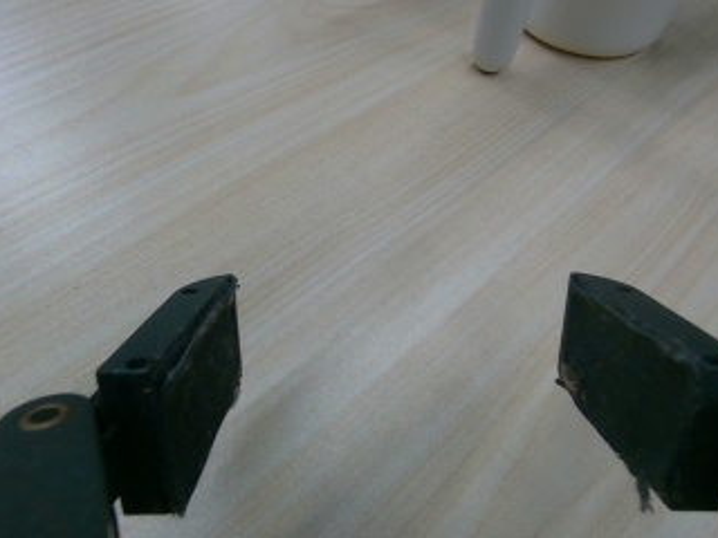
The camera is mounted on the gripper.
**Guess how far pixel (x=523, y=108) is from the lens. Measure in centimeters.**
19.6

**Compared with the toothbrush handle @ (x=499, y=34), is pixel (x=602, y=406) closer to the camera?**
Yes.

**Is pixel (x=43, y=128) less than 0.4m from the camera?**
Yes.

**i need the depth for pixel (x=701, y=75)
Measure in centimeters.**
21.6

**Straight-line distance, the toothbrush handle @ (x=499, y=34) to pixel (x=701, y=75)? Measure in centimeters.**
10.2

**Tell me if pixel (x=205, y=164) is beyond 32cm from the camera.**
No.

